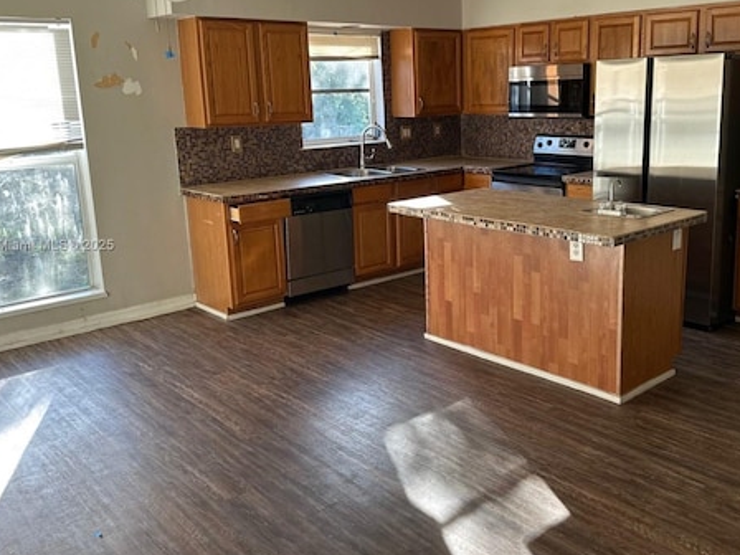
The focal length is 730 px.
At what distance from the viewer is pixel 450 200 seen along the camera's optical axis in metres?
4.41

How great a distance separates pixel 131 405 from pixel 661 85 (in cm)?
368

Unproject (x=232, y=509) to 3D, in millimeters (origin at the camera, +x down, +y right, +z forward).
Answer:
(904, -533, 2940)

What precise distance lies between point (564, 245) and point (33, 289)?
3.61 meters

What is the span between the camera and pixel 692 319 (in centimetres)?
463

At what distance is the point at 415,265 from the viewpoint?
20.9 feet

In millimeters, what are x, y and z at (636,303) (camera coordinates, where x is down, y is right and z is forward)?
(129, 1337, 3551)

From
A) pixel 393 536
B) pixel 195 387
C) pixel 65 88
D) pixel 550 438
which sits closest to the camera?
pixel 393 536

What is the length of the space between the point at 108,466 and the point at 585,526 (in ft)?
6.75

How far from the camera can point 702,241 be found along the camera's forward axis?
14.7 feet

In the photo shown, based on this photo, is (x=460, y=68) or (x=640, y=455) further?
(x=460, y=68)

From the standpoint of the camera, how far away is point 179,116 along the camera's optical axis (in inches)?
212

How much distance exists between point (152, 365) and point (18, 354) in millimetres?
1000

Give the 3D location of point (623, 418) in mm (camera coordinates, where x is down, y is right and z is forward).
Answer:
(682, 1226, 3453)

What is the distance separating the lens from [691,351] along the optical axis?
14.0ft

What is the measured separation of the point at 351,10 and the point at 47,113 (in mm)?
2419

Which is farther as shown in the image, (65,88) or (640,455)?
(65,88)

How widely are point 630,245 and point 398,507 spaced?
1.64 metres

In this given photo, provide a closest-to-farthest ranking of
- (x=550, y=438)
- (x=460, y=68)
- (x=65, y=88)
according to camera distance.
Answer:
1. (x=550, y=438)
2. (x=65, y=88)
3. (x=460, y=68)

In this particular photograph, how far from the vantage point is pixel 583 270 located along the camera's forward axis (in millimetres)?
3612

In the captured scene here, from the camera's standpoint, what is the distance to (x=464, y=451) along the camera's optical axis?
325 cm

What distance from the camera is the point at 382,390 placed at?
13.0 ft

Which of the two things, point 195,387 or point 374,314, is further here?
point 374,314
